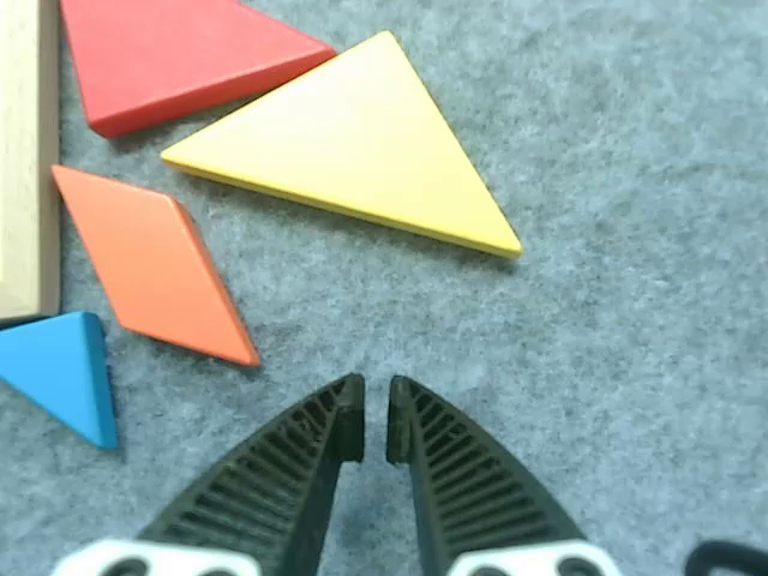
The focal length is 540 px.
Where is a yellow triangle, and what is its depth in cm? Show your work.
Location: (361, 150)
Endpoints: (339, 211), (387, 31)
Apparent size = sqrt((387 - 339)**2 + (211 - 31)**2) = 186 px
Actual size ~ 5.0 cm
Distance = focal length * actual size / apparent size = 540 * 5.0 / 186 = 14.5 cm
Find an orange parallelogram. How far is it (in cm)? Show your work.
Location: (150, 264)
Endpoints: (105, 290), (201, 242)
Apparent size = sqrt((201 - 105)**2 + (290 - 242)**2) = 107 px
Actual size ~ 2.6 cm
Distance = focal length * actual size / apparent size = 540 * 2.6 / 107 = 13.1 cm
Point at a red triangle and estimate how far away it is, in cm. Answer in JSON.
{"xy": [167, 53], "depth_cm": 14.2}
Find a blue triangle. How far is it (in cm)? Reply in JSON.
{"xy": [60, 373], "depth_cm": 13.1}
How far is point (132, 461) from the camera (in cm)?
13.6
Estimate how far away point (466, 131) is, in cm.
14.6
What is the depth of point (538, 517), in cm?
8.5
